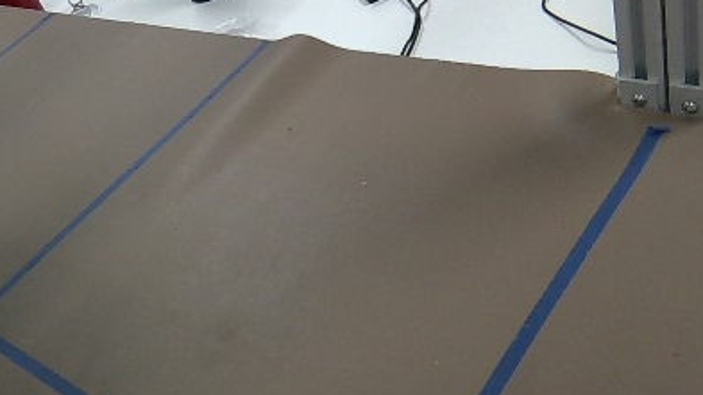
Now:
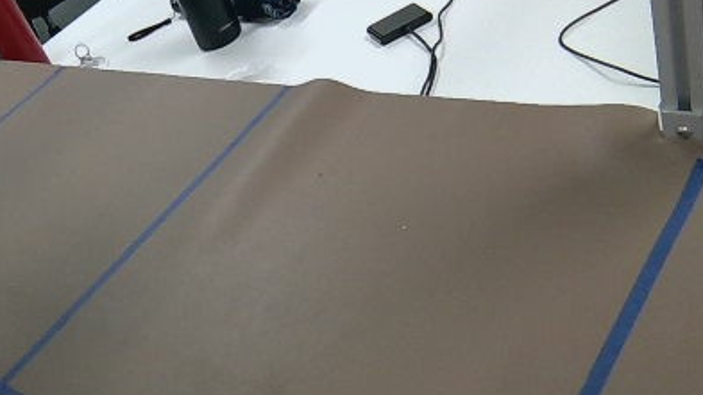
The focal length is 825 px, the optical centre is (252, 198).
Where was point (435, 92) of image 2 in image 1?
[415, 51]
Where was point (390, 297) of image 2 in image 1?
[345, 250]
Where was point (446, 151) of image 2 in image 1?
[412, 110]
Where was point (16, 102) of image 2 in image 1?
[4, 48]
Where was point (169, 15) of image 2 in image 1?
out of view
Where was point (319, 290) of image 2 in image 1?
[278, 241]
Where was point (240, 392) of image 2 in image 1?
[195, 335]
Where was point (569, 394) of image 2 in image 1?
[502, 347]
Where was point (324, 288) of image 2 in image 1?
[283, 240]
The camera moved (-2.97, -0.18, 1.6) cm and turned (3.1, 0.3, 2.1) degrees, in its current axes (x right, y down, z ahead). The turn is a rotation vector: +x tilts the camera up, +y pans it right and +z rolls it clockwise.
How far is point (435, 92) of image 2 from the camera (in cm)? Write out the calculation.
In image 1: (415, 51)
Lens distortion: small
Corrected for the turn = (415, 51) rotated by (-3.1, -0.3, -2.1) degrees = (405, 91)
Parallax in x = 405 - 435 = -30 px
Pixels from centre = 405 - 252 = 153 px
Depth = (focal length * move right - pixels from centre * move ahead) / parallax = (825 * (-2.97) - 153 * 1.6) / (-30) = (-2450.25 - 244.8) / (-30) = -2695.05 / (-30) = 89.8 cm
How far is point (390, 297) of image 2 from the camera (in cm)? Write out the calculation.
In image 1: (345, 250)
Lens distortion: small
Corrected for the turn = (345, 250) rotated by (-3.1, -0.3, -2.1) degrees = (344, 292)
Parallax in x = 344 - 390 = -46 px
Pixels from centre = 344 - 252 = 92 px
Depth = (focal length * move right - pixels from centre * move ahead) / parallax = (825 * (-2.97) - 92 * 1.6) / (-46) = (-2450.25 - 147.2) / (-46) = -2597.45 / (-46) = 56.5 cm
